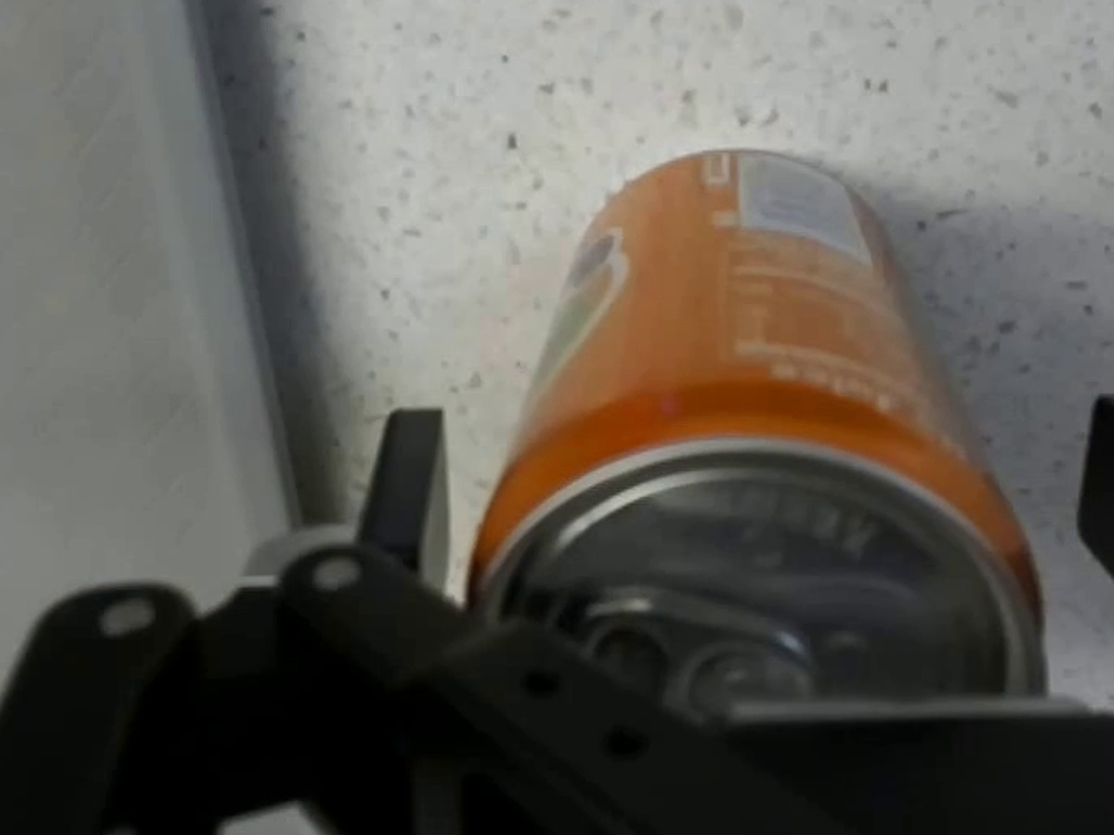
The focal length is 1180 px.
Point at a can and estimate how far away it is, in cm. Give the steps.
Pixel: (752, 528)
Edges: (510, 450), (963, 415)
Span in the image = √((963 - 510)² + (450 - 415)²) = 454 px
Physical span ≈ 4.8 cm
Distance from the camera = focal length × physical span / span in the image = 1180 × 4.8 / 454 = 12.5 cm
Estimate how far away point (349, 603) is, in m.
0.106
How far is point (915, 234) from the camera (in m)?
0.198
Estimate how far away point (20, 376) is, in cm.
22.9
